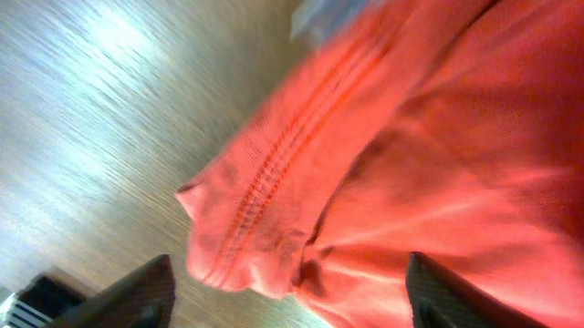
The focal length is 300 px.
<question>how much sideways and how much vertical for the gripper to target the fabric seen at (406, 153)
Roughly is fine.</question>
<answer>0.04 m to the right and 0.03 m up to line up with the fabric seen at (406, 153).</answer>
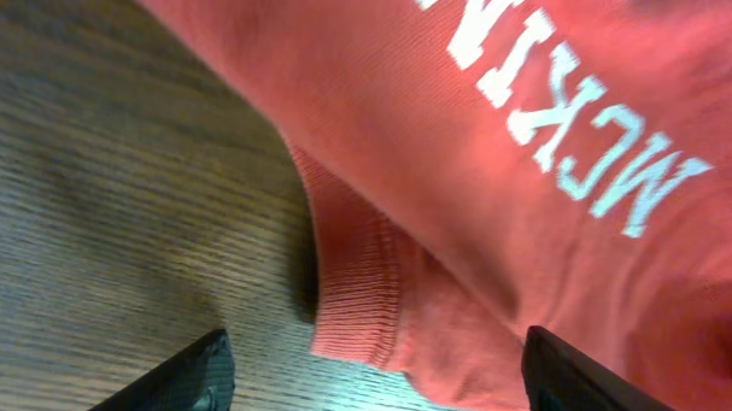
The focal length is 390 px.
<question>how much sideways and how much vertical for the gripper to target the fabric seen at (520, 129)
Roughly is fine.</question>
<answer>0.04 m to the right and 0.04 m up to line up with the fabric seen at (520, 129).</answer>
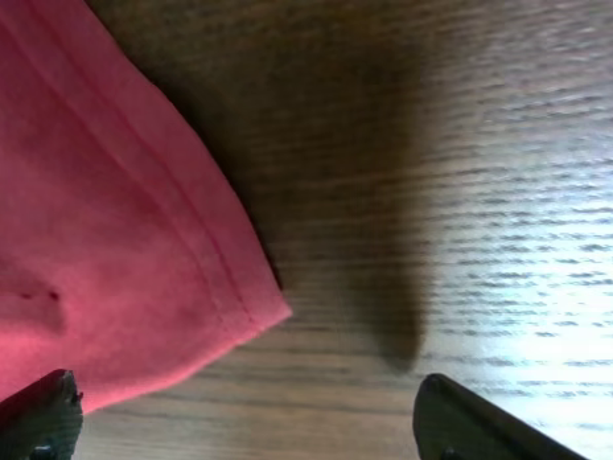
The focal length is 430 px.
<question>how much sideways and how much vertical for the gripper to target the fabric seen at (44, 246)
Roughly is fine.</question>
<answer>0.05 m to the left and 0.03 m up to line up with the fabric seen at (44, 246).</answer>
